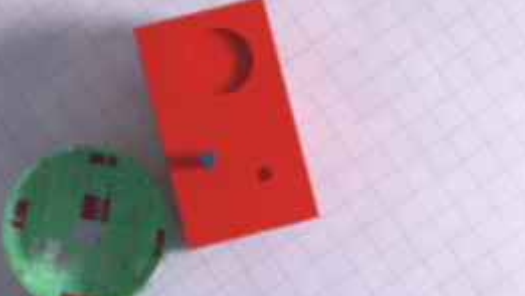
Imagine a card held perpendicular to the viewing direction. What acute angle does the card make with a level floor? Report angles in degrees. 7
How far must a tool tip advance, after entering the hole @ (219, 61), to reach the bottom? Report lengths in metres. 0.005
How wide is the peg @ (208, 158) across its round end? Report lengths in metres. 0.008
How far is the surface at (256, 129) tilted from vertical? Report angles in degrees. 90
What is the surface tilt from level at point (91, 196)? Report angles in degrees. 0
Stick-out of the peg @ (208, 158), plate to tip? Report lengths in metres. 0.012
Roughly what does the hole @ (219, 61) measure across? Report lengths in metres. 0.037
